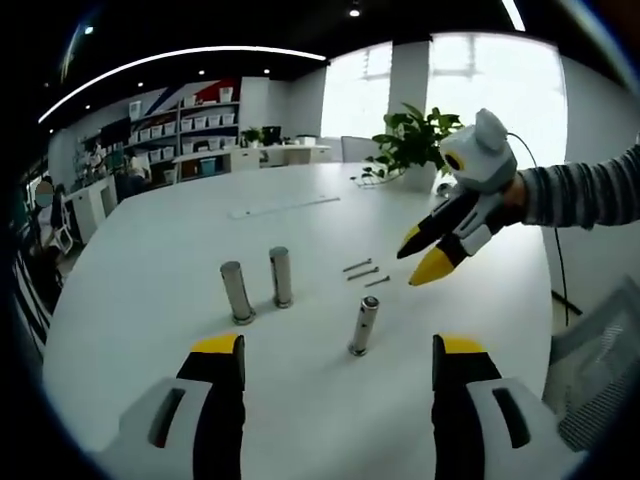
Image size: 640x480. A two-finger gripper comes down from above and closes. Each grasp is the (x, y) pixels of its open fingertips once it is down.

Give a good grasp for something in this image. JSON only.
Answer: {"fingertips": [[343, 322], [384, 332]]}

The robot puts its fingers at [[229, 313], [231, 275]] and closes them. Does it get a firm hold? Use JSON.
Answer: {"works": true}

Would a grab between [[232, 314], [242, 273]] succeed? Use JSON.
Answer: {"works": true}

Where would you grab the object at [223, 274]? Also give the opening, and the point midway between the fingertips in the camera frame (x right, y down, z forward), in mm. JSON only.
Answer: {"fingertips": [[216, 298], [256, 288]], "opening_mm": 42, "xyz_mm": [-92, 46, 184]}

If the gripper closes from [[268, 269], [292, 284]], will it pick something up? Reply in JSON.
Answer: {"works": true}

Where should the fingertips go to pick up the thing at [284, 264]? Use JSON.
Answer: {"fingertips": [[261, 278], [301, 275]]}

